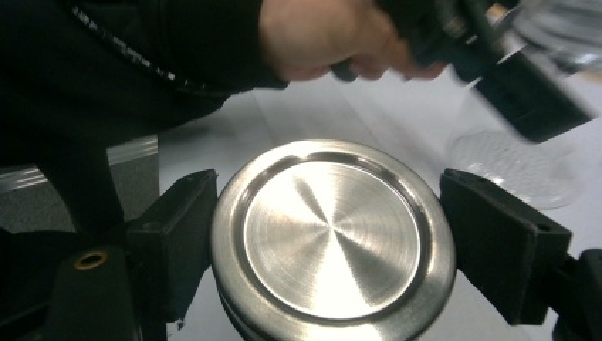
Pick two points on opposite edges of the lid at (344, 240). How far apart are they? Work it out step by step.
Actual size ≈ 6.2 cm
Edge pixels: (212, 240), (452, 240)
Size in the image = 452 - 212 = 240 px
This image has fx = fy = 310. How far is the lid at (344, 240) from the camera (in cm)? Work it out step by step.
Depth = focal length * actual size / size in the image = 310 * 6.2 / 240 = 8.0 cm
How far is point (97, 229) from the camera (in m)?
0.513
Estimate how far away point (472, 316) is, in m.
0.186
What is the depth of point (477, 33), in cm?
12.0
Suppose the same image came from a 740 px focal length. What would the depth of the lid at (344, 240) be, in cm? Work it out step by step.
Depth = focal length * actual size / size in the image = 740 * 6.2 / 240 = 19.1 cm
